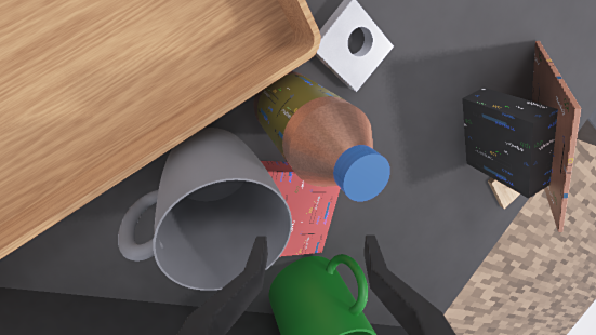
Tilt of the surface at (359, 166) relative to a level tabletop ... 1 deg
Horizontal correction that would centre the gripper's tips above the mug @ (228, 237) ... 50 mm
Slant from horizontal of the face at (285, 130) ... 90 deg
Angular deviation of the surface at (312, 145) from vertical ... 31 deg
